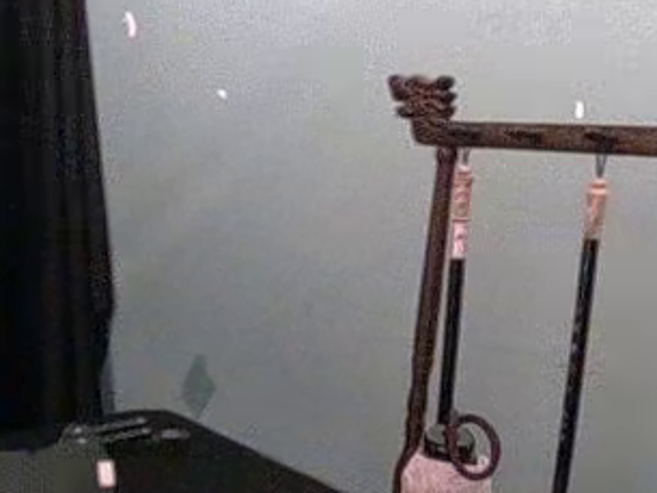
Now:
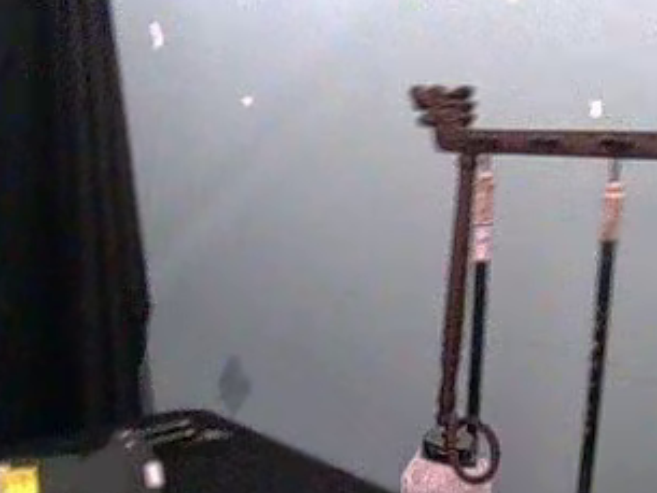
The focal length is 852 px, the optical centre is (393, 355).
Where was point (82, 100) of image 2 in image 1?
[52, 89]
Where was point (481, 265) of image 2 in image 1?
[457, 263]
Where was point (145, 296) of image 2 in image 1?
[110, 294]
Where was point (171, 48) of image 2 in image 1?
[144, 39]
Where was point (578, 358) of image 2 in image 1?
[555, 363]
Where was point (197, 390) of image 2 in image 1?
[160, 392]
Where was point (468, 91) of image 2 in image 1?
[448, 82]
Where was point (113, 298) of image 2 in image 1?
[77, 295]
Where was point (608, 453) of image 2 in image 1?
[582, 465]
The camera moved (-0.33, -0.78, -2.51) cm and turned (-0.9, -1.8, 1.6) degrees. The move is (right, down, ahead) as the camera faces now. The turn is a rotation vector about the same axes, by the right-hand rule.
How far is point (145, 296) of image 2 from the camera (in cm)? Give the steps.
Same point in image 1: (110, 294)
Lens distortion: small
With the camera's turn undone = (110, 294) rotated by (0.9, 1.8, -1.6) degrees = (137, 289)
Shift in x = 137 - 145 = -8 px, too small to triangulate
Depth by eye: about 112.9 cm
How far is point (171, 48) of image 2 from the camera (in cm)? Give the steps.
Same point in image 1: (144, 39)
Lens distortion: small
With the camera's turn undone = (144, 39) rotated by (0.9, 1.8, -1.6) degrees = (163, 33)
Shift in y = 33 - 48 = -15 px
Pixels from centre = 33 - 355 = -322 px
Depth = (focal length * move down - pixels from centre * move ahead) / shift = (852 * (-0.78) - (-322) * (-2.51)) / (-15) = (-664.56 - 808.22) / (-15) = -1472.78 / (-15) = 98.2 cm
